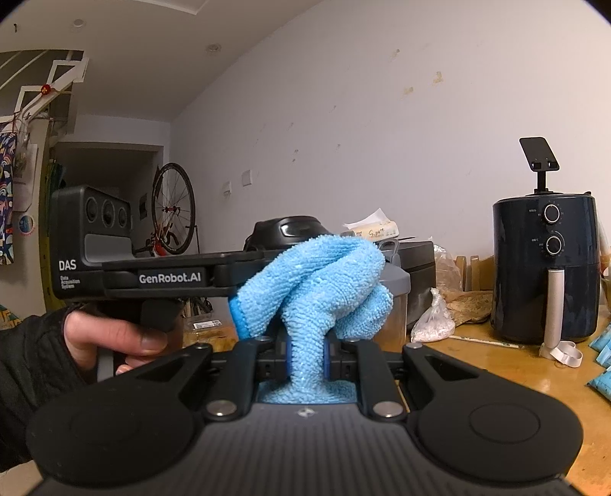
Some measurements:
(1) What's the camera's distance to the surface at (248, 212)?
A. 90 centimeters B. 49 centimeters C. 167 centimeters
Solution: C.
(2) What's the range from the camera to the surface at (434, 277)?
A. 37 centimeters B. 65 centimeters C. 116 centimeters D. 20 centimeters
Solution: B.
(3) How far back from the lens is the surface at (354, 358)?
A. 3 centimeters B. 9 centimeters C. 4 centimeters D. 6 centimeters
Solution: B.
